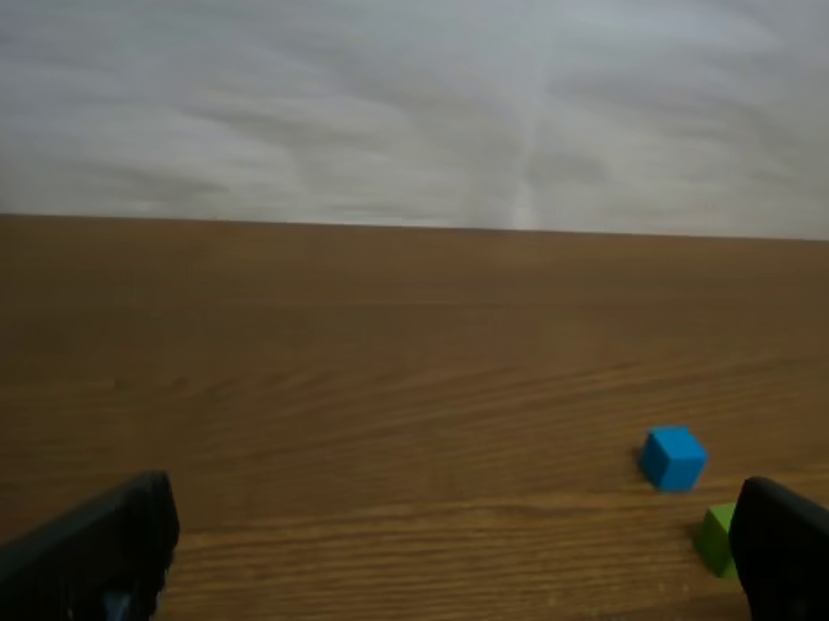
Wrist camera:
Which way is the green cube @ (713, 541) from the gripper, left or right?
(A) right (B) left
A

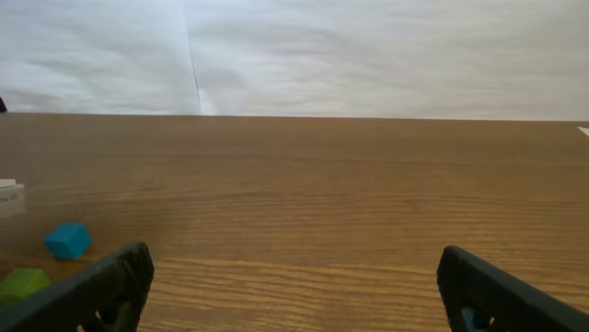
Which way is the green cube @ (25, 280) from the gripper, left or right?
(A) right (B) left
B

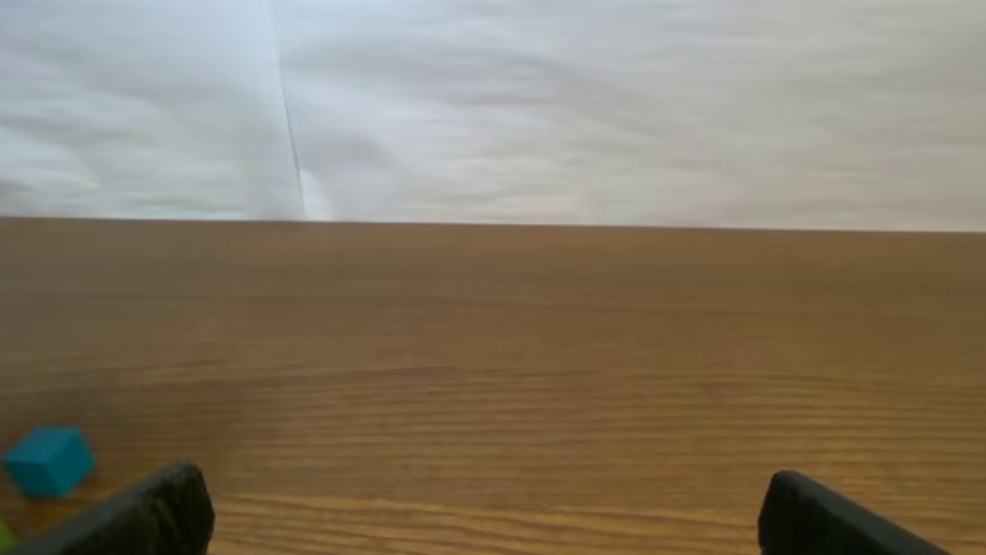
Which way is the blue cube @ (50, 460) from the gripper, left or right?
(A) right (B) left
B

